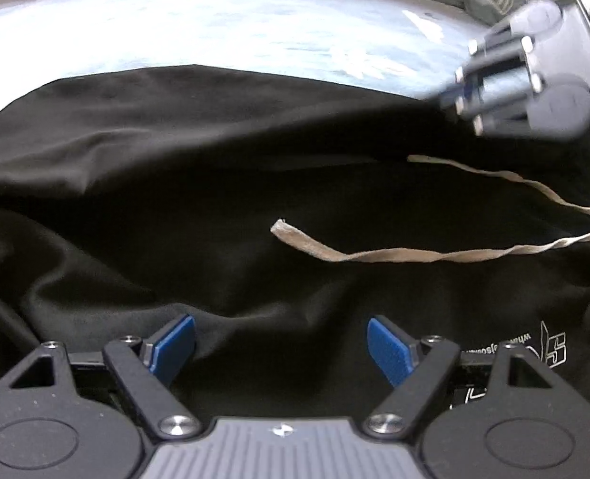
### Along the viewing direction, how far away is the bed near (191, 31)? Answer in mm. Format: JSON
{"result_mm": 369}

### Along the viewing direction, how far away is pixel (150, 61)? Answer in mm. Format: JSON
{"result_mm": 314}

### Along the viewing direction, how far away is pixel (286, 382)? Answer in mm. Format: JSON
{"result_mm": 165}

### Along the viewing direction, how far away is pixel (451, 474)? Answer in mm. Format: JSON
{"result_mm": 46}

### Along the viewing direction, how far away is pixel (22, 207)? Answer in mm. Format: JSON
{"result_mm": 153}

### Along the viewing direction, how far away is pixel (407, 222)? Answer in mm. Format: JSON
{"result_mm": 230}

